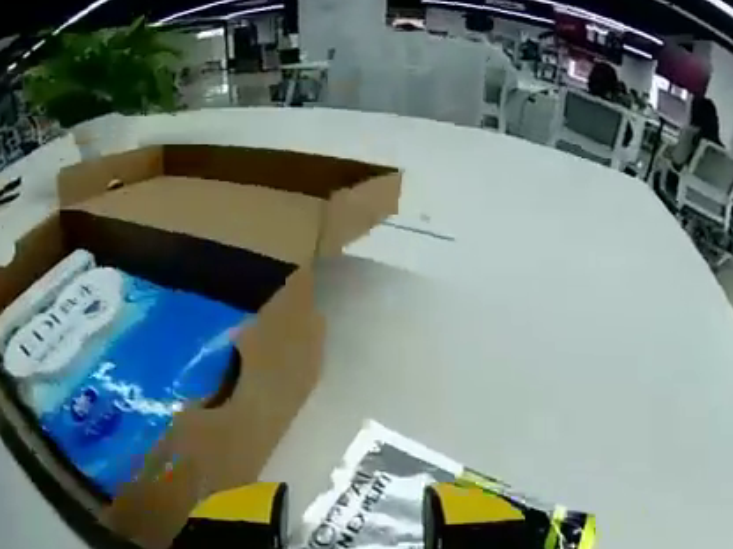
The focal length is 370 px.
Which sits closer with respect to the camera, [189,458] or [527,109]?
[189,458]

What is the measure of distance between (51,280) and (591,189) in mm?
822

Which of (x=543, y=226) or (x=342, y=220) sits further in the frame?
(x=543, y=226)

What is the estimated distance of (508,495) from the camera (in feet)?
0.596

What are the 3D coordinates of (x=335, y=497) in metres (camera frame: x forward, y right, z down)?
(0.181, -0.016, 0.124)

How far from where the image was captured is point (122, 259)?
0.853 feet

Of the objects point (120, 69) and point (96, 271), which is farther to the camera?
point (120, 69)

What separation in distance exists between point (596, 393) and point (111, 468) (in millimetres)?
327

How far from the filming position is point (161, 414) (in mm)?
150

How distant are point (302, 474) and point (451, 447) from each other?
0.094 meters

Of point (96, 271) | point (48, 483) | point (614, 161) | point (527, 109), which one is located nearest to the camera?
point (48, 483)

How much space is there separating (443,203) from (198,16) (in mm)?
6619

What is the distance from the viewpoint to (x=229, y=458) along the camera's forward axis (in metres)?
0.151

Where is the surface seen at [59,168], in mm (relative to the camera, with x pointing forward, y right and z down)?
(737, -835, -333)

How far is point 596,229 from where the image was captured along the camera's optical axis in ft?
1.564

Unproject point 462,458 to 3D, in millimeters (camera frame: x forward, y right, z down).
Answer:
(203, 61, 111)

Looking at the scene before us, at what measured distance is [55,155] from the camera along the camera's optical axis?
2.879ft

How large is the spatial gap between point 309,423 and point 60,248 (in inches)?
12.10

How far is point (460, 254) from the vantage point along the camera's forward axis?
1.268 feet

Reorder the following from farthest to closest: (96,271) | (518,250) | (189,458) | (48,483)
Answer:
1. (518,250)
2. (96,271)
3. (48,483)
4. (189,458)

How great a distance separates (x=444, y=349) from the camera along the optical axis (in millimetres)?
277

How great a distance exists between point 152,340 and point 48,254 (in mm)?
216

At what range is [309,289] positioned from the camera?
197 mm
